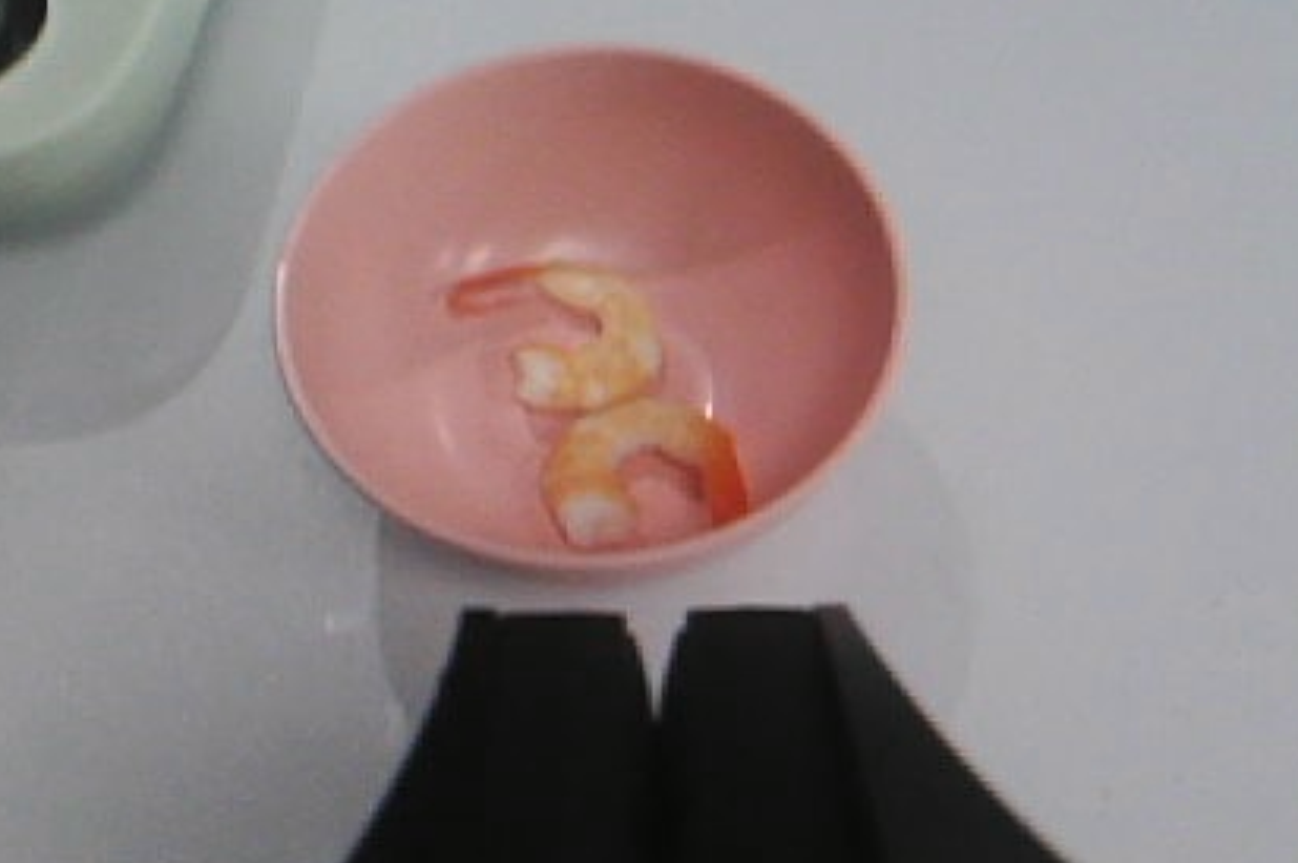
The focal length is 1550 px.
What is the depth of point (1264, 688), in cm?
34.1
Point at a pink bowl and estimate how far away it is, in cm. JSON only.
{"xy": [660, 168], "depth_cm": 37.8}
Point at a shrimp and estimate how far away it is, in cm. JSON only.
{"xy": [590, 502], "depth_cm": 35.1}
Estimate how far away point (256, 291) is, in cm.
40.1
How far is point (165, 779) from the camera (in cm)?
33.5
